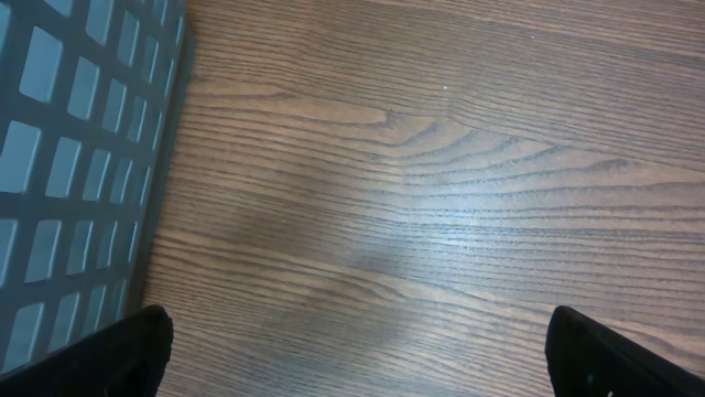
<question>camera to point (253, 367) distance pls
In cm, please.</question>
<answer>26.4</answer>
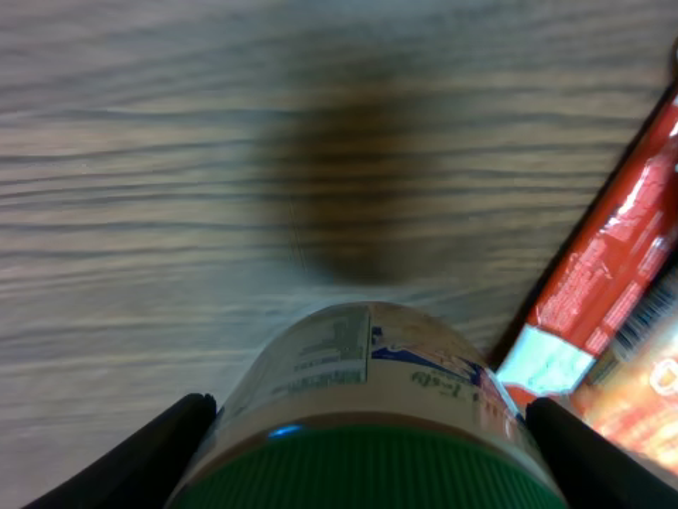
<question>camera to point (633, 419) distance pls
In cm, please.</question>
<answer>15.4</answer>
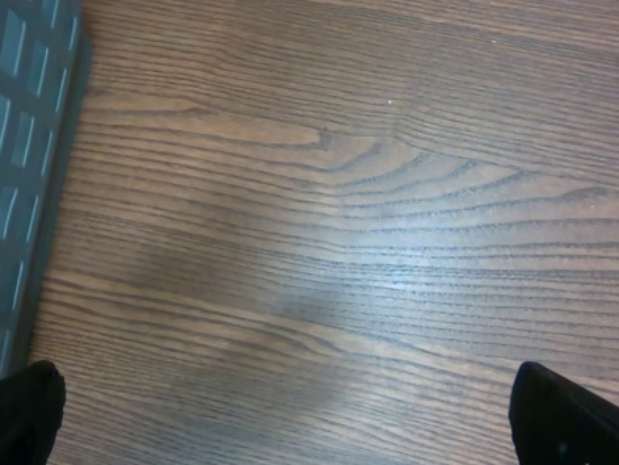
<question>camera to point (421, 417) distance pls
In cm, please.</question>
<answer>26.7</answer>
